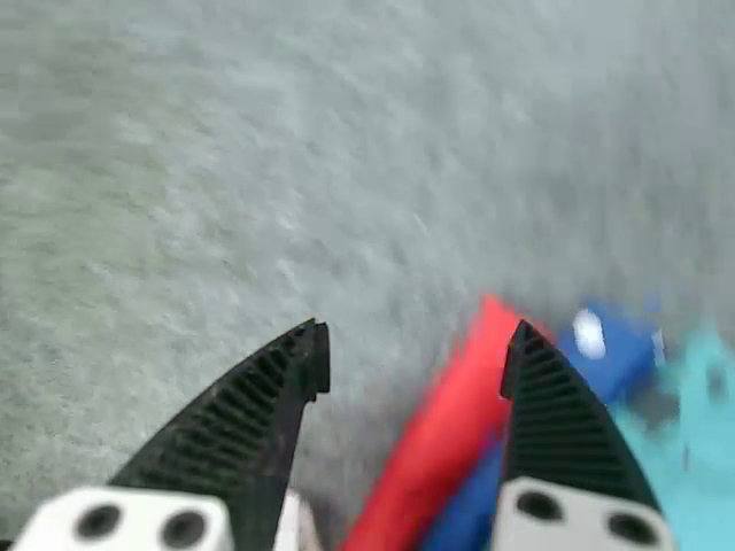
Distance from the spot at (195, 225) to the spot at (347, 186)? (Unit: inches) 2.6 inches
The red shirt at (454, 442) — depth? (Unit: inches) 8.7 inches
Compare the depth of the teal shirt at (688, 396) and the spot at (604, 521). Which is farther? The teal shirt at (688, 396)
In this picture, how far from the camera is the blue shirt at (597, 340)? (Unit: inches) 8.3 inches
